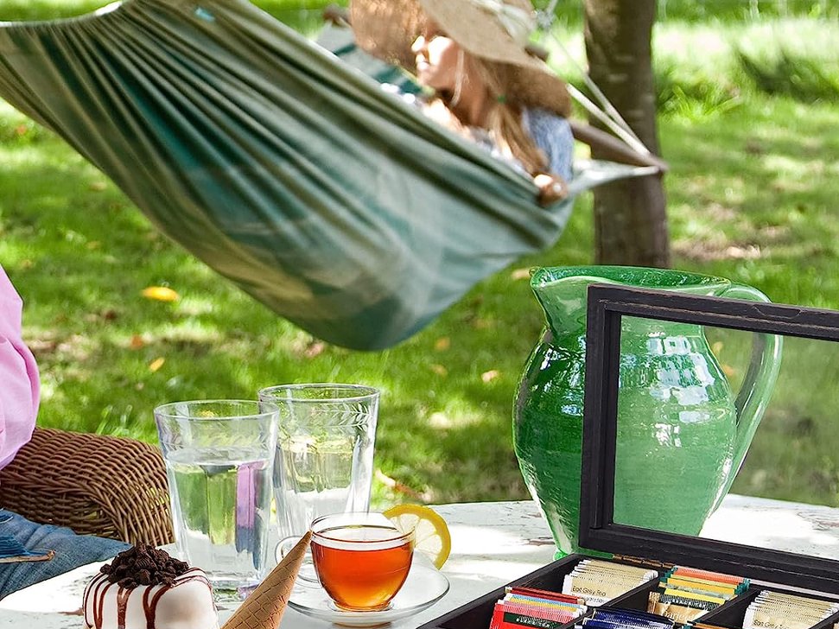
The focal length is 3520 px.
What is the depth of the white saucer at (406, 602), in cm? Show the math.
Edges: (291, 608), (446, 579)
Real span ≈ 10.8 cm
Span in pixels = √((446 − 291)² + (608 − 579)²) = 158 px
Depth = focal length × real span / span in pixels = 3520 × 10.8 / 158 = 240.6 cm
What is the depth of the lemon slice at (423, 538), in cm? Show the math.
Edges: (391, 507), (444, 566)
Real span ≈ 5.7 cm
Span in pixels = √((444 − 391)² + (566 − 507)²) = 79 px
Depth = focal length × real span / span in pixels = 3520 × 5.7 / 79 = 254.0 cm
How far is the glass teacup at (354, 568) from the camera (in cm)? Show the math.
Edges: (308, 548), (414, 548)
Real span ≈ 7.1 cm
Span in pixels = 414 − 308 = 106 px
Depth = focal length × real span / span in pixels = 3520 × 7.1 / 106 = 235.8 cm
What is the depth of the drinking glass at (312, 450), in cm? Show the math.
Edges: (297, 384), (297, 537)
Real span ≈ 10.8 cm
Span in pixels = 537 − 384 = 153 px
Depth = focal length × real span / span in pixels = 3520 × 10.8 / 153 = 248.5 cm
